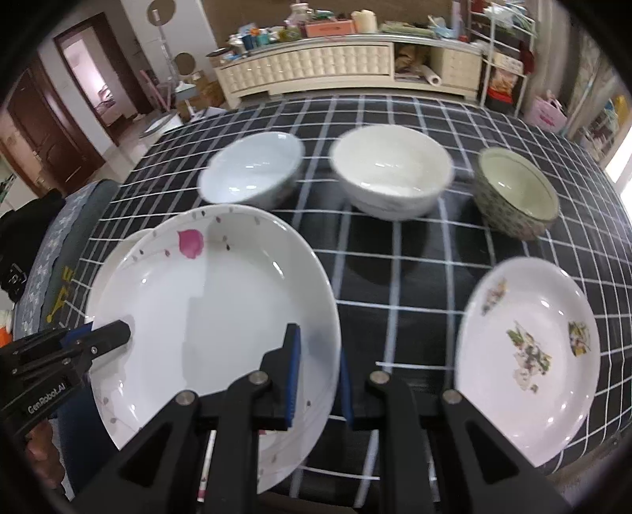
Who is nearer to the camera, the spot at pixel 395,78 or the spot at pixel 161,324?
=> spot at pixel 161,324
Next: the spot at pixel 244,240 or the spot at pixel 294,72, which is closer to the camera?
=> spot at pixel 244,240
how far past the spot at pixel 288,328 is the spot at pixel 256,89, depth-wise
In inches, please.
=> 45.0
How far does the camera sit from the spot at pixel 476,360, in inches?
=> 5.6
